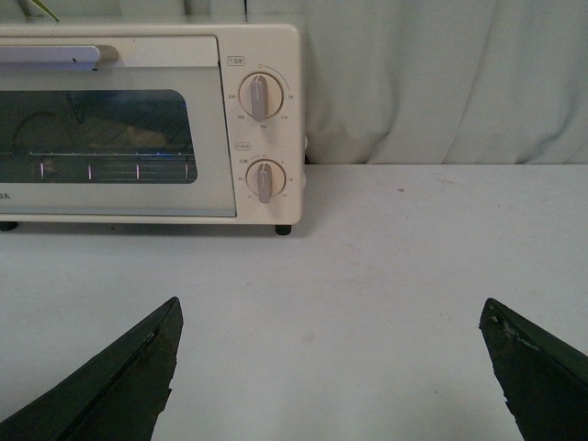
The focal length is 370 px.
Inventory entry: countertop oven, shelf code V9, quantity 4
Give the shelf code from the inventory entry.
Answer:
V9
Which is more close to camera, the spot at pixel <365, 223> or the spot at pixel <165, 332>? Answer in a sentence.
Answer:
Between the spot at pixel <365, 223> and the spot at pixel <165, 332>, the one more in the foreground is the spot at pixel <165, 332>.
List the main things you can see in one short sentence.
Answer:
A cream toaster oven, a white tabletop, a pale curtain and two black gripper fingers are in view.
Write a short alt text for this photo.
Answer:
Toaster oven on a white table
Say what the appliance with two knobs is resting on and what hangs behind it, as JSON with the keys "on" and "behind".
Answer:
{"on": "white tabletop", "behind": "pale curtain"}
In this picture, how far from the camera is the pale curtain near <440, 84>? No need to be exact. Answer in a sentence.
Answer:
From the viewpoint of this photo, the pale curtain near <440, 84> is 471 millimetres away.
